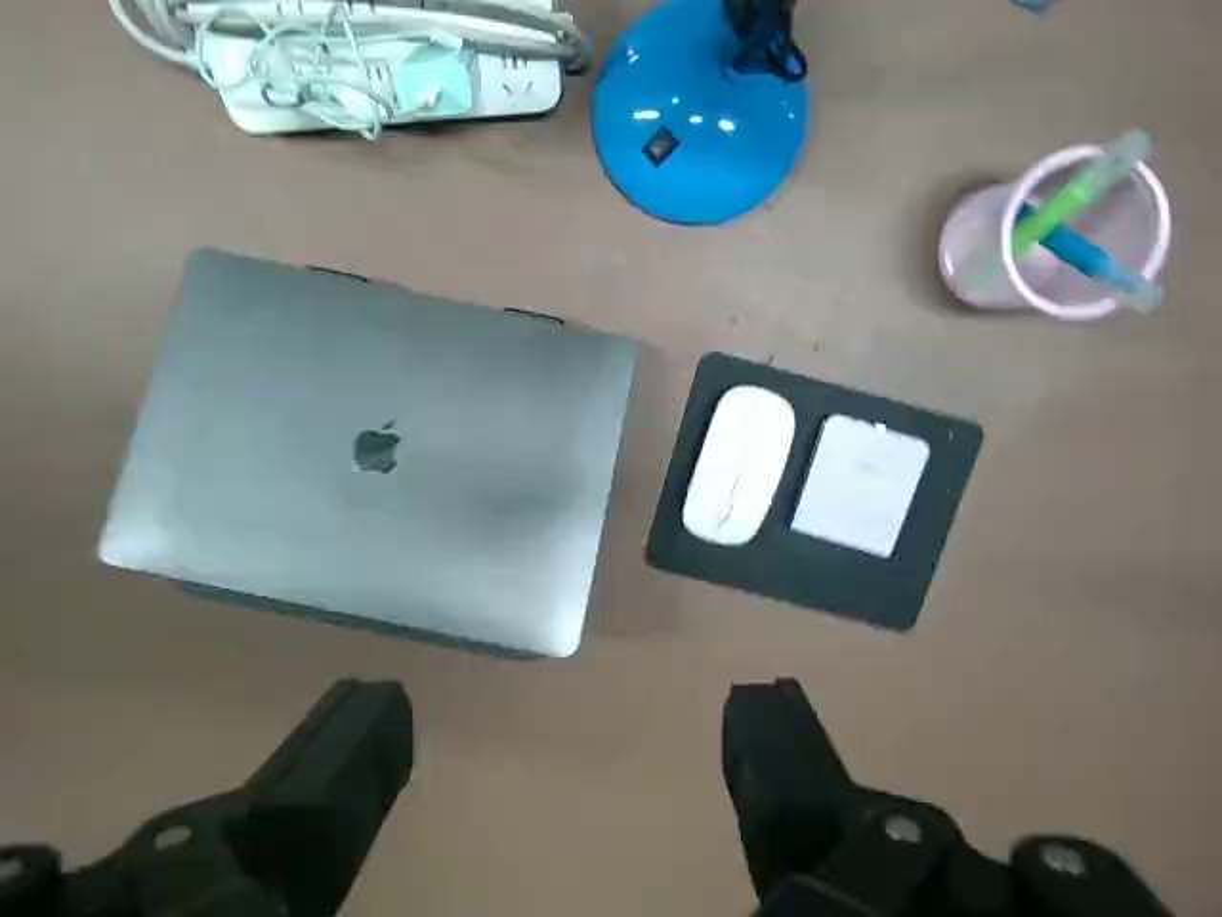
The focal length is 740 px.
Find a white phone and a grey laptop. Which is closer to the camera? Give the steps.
White phone: pixel (860, 488), depth ≈ 52.4 cm
Grey laptop: pixel (373, 478), depth ≈ 46.8 cm
Comparison: 46.8 < 52.4
Closer: grey laptop
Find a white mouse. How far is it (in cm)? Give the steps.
Pixel: (737, 465)
Edges: (713, 541), (766, 390)
Span in the image = √((766 − 713)² + (541 − 390)²) = 160 px
Actual span ≈ 11.1 cm
Depth = focal length × actual span / span in the image = 740 × 11.1 / 160 = 51.3 cm
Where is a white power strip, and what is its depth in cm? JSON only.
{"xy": [363, 69], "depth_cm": 40.9}
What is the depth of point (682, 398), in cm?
51.6
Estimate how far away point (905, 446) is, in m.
0.516
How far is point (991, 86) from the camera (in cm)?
46.8
